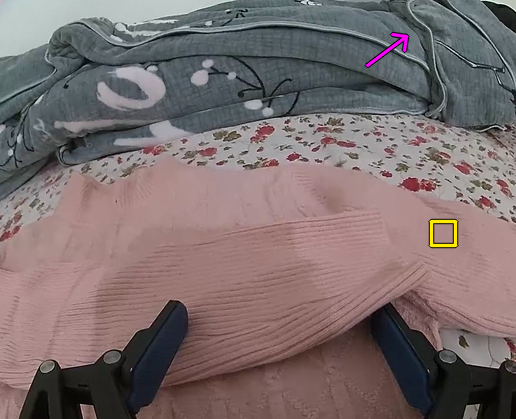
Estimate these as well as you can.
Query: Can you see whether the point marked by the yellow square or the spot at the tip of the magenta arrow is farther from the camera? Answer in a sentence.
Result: That's the spot at the tip of the magenta arrow.
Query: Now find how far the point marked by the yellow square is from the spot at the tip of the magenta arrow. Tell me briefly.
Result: roughly 0.351 m
